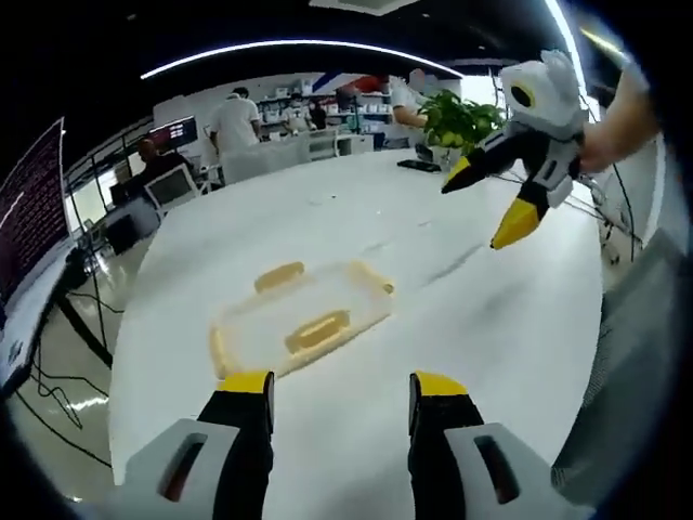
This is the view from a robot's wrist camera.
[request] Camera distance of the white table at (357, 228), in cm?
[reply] About 39.1 cm
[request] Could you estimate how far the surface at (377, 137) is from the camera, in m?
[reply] About 4.485 m
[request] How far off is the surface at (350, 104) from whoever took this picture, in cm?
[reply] About 379.7 cm
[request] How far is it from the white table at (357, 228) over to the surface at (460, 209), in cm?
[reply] About 23.4 cm
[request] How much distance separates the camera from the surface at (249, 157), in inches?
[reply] About 37.2 in
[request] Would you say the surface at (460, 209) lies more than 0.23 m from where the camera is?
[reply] Yep
